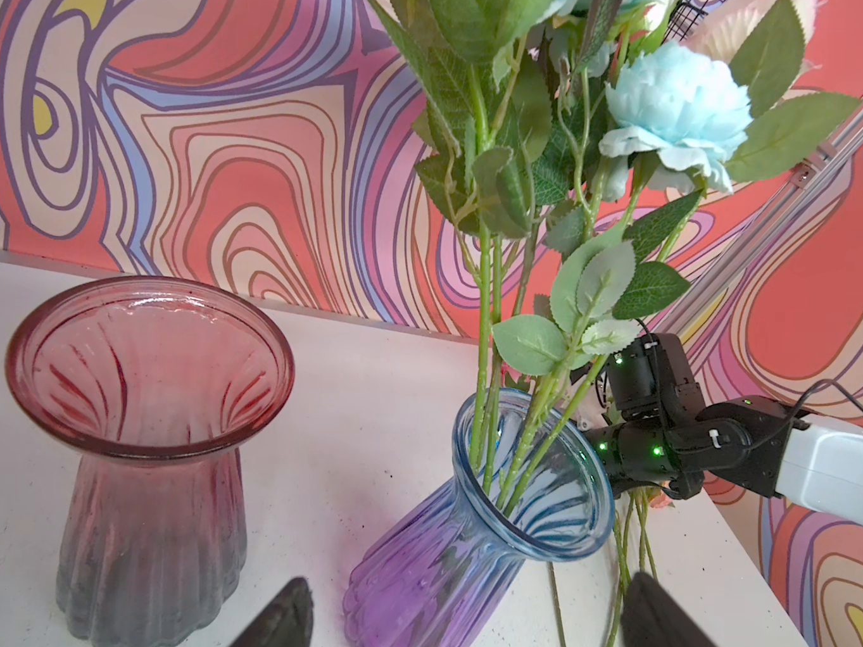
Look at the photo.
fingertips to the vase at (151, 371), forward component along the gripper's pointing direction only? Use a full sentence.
The axial distance from the jaws to the vase at (151, 371) is 129 mm.
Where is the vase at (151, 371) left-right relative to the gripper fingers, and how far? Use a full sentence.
The TCP must translate sideways to align with the vase at (151, 371), by 156 mm to the left.
